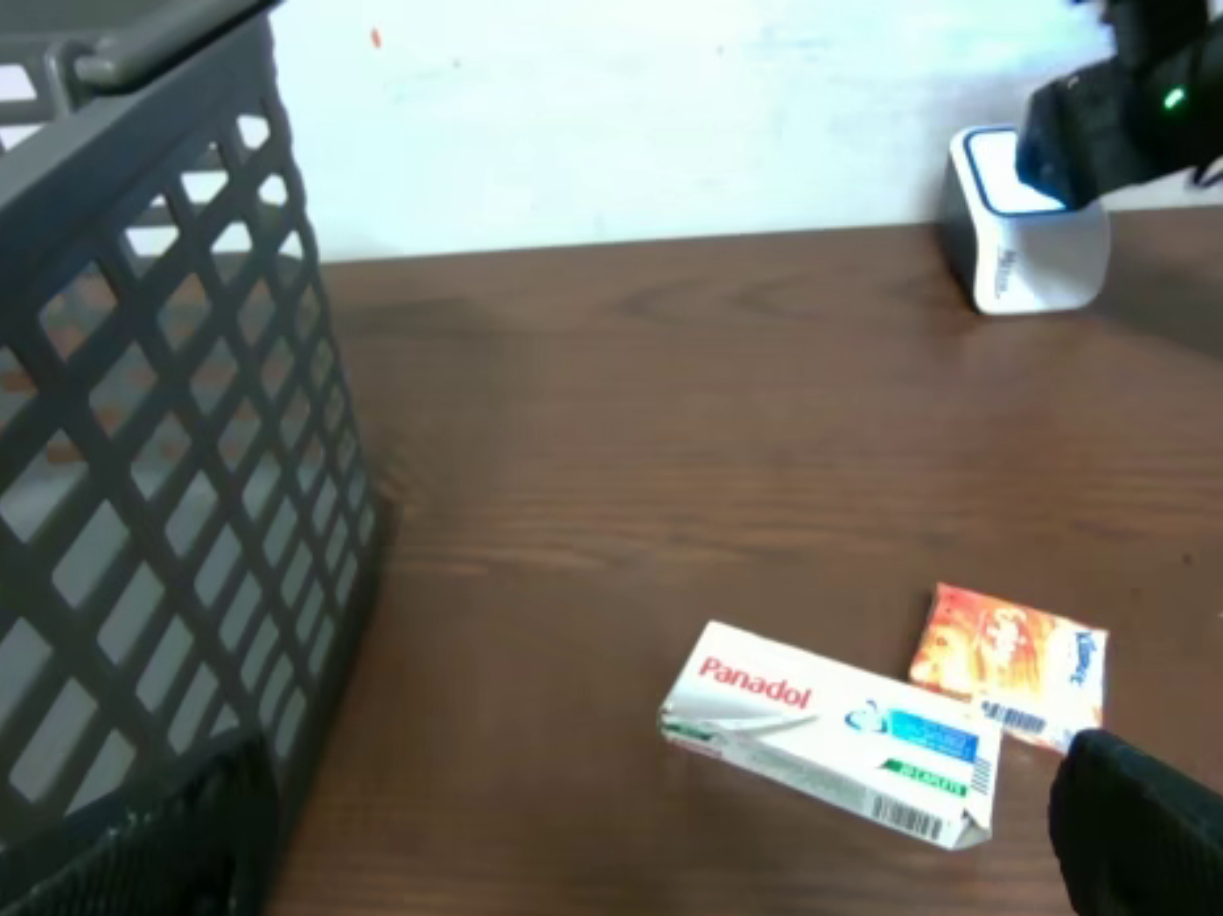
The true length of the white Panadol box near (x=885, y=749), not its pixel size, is 5 inches.
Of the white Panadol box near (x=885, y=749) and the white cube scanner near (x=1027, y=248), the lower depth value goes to the white Panadol box.
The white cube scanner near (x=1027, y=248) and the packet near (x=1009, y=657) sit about 12 inches from each other.
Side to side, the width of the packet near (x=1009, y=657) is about 3 inches.
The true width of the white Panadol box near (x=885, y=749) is 2 inches.
